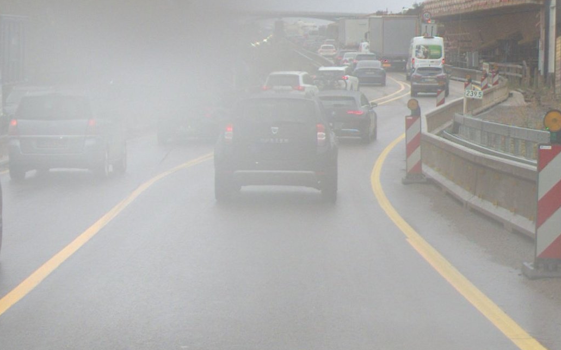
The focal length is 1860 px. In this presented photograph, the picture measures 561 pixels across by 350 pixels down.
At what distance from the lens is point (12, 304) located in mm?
14215

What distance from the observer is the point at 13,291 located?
14.6 meters

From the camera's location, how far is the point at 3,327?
13.2 m

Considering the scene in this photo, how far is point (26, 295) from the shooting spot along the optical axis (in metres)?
14.7
